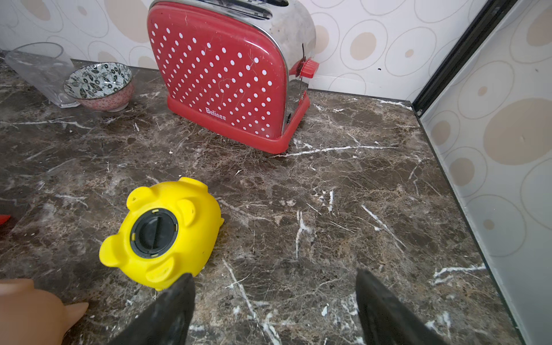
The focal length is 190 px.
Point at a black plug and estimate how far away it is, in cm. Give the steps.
Location: (153, 232)
Edge pixels: (131, 233), (177, 233)
Span in the image = 177 − 131 = 46 px
Physical span ≈ 4.5 cm
Depth = focal length × physical span / span in the image = 190 × 4.5 / 46 = 18.6 cm
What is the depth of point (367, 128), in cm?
44.7
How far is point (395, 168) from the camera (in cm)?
38.8
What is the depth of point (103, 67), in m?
0.414
